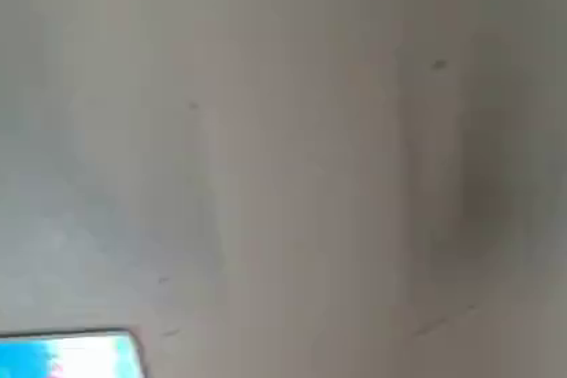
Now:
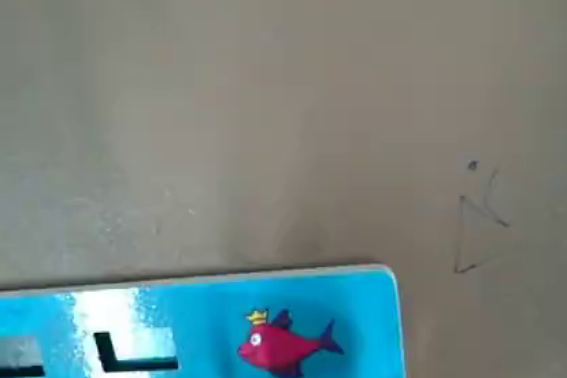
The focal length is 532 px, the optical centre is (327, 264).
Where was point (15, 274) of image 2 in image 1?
out of view
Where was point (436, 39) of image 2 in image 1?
[134, 214]
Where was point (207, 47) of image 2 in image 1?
[12, 213]
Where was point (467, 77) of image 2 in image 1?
[153, 234]
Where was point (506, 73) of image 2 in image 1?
[173, 232]
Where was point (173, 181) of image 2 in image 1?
[1, 283]
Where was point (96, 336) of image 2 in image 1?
out of view
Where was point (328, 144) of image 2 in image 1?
[84, 266]
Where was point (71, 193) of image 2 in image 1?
out of view
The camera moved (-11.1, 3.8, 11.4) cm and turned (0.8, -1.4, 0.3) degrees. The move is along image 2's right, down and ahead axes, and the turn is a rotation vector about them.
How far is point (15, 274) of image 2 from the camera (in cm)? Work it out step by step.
Match in image 1: out of view, so can't triangulate
Depth ≈ 16.7 cm
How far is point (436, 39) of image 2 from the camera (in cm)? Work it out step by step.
Match in image 1: (134, 214)
Lens distortion: small
With the camera's turn undone = (134, 214) rotated by (-0.8, 1.4, -0.3) degrees = (149, 223)
Shift in x = 149 − 436 = -287 px
Pixels from centre = 149 − 327 = -178 px
Depth = (focal length × move right − pixels from centre × move ahead) / shift = (532 × (-11.1) − (-178) × 11.4) / (-287) = (-5905.2 − (-2029.2)) / (-287) = -3876 / (-287) = 13.5 cm
